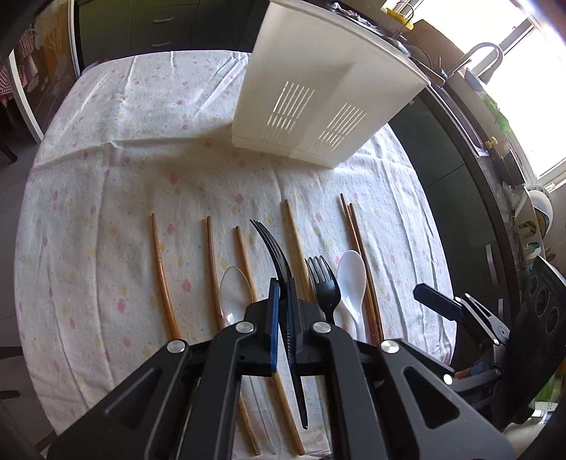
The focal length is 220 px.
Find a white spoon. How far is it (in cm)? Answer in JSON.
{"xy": [234, 286], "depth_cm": 17.3}
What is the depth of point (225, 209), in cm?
19.1
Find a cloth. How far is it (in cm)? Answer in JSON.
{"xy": [138, 141], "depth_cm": 18.0}
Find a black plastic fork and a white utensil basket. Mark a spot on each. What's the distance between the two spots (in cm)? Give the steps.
Black plastic fork: at (327, 289), depth ≈ 19.1 cm
White utensil basket: at (323, 83), depth ≈ 13.9 cm
Gap in the image plane ≈ 16.9 cm
Depth gap = 19.1 − 13.9 = 5.2 cm
Total distance = √(gap in the image plane² + depth gap²) = √(16.9² + 5.2²) = 17.7 cm
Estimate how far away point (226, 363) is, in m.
0.06
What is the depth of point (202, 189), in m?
0.19
